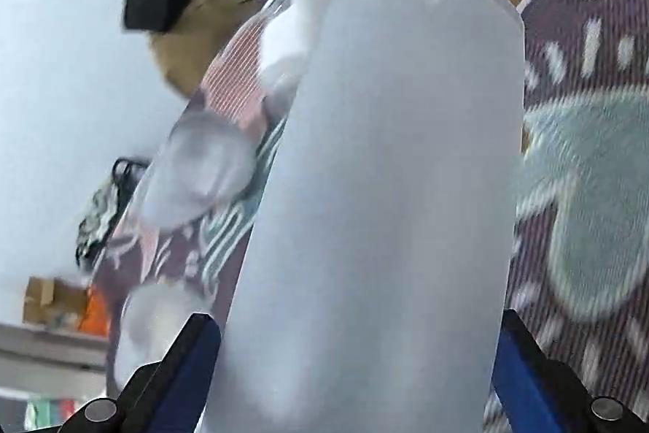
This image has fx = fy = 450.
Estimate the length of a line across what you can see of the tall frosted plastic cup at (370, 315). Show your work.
Actual span ≈ 6.8 cm
Endpoints: (237, 282), (495, 347)
Span in the image = √((495 − 237)² + (347 − 282)²) = 266 px
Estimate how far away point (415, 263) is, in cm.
10.0
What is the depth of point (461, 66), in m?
0.114
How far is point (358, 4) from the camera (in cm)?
12.6
